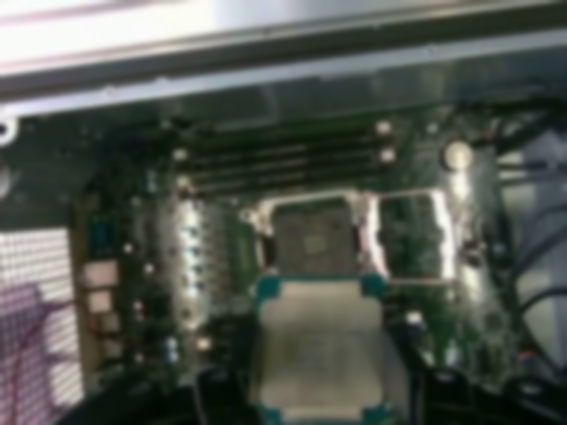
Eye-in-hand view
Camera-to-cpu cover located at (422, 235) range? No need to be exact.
331 millimeters.
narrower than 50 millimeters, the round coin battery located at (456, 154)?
Yes.
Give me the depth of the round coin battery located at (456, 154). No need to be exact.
330 millimeters.
